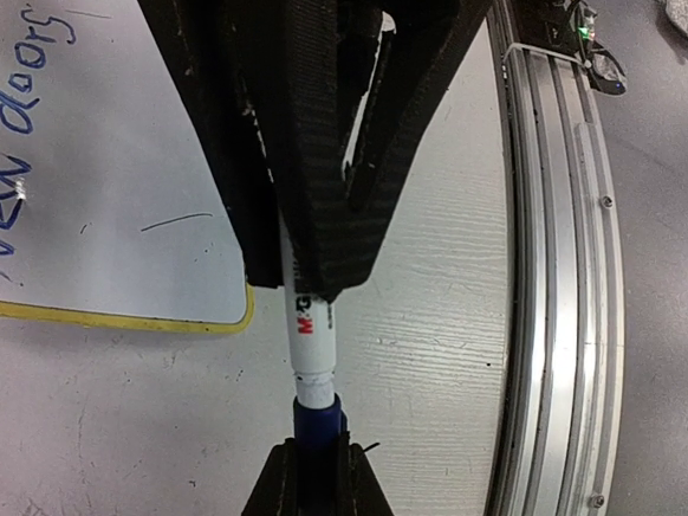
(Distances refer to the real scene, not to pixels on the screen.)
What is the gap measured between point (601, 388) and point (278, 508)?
286 millimetres

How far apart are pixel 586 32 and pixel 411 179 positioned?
0.303 metres

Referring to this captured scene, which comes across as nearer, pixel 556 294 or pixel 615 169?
pixel 556 294

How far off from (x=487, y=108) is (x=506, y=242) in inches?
5.06

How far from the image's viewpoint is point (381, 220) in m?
0.079

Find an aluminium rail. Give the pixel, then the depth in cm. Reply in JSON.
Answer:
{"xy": [557, 271], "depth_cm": 28.0}

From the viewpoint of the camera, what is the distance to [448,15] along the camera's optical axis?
0.072 m

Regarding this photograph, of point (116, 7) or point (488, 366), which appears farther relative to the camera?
point (488, 366)

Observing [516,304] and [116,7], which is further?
[516,304]

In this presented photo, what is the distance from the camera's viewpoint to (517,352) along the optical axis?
0.269m

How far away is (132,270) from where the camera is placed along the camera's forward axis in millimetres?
179

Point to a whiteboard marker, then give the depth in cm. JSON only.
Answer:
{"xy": [310, 333], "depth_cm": 7.9}

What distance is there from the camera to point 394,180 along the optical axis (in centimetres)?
7.8

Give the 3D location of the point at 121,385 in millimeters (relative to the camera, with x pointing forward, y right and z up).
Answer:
(248, -159, -92)

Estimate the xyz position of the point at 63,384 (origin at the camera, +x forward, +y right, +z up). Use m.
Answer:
(0.244, -0.212, -0.097)

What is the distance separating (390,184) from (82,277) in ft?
0.486

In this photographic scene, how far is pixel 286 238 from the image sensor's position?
7.5 centimetres

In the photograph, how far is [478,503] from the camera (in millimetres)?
239

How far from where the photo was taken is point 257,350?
263 mm
